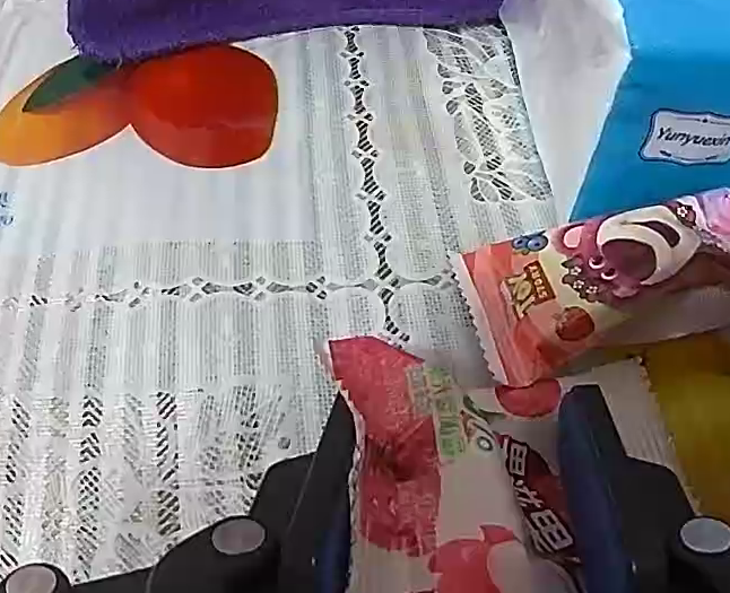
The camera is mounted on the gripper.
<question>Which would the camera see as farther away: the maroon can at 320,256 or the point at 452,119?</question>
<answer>I can't find the maroon can in this picture.</answer>
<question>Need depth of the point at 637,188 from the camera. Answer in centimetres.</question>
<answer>14.4 cm</answer>
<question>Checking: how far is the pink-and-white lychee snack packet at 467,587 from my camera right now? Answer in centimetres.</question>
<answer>9.3 cm</answer>
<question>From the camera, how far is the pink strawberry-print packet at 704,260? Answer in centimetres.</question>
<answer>12.4 cm</answer>
